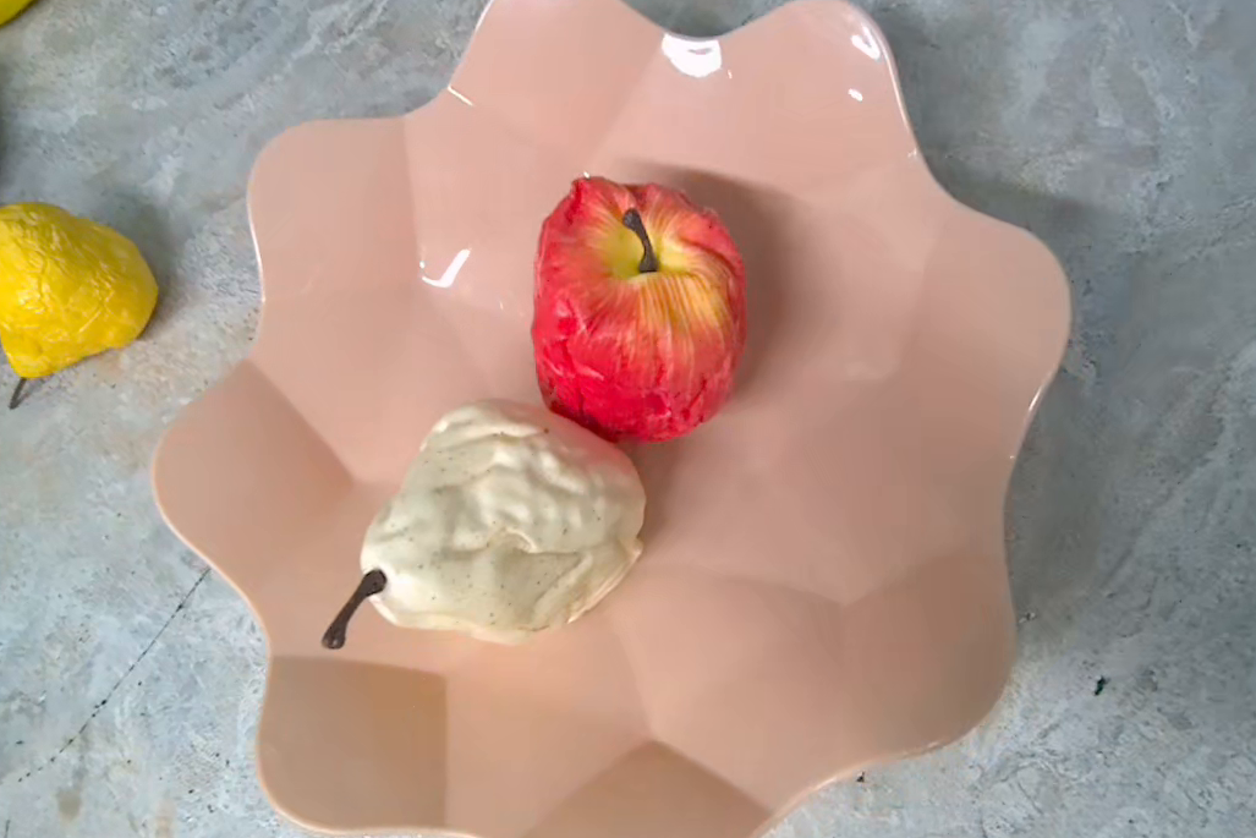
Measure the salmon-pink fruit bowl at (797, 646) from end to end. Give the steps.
Real span ~ 23.2 cm
Opposite edges: (270, 671), (963, 205)
Apparent span = sqrt((963 - 270)**2 + (671 - 205)**2) = 835 px
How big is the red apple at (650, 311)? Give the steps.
Real span ~ 5.6 cm
Opposite edges: (535, 304), (745, 317)
Apparent span = sqrt((745 - 535)**2 + (317 - 304)**2) = 210 px
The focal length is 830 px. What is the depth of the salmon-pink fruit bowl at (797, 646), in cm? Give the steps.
Distance from the camera = focal length * real span / apparent span = 830 * 23.2 / 835 = 23.1 cm
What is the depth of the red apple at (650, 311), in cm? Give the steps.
Distance from the camera = focal length * real span / apparent span = 830 * 5.6 / 210 = 22.1 cm
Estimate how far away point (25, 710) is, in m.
0.305
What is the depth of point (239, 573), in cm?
24.4
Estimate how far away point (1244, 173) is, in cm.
27.3
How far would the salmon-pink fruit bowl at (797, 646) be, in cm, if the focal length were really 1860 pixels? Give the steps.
Distance from the camera = focal length * real span / apparent span = 1860 * 23.2 / 835 = 51.7 cm
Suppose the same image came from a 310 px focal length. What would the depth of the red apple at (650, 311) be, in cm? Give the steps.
Distance from the camera = focal length * real span / apparent span = 310 * 5.6 / 210 = 8.3 cm
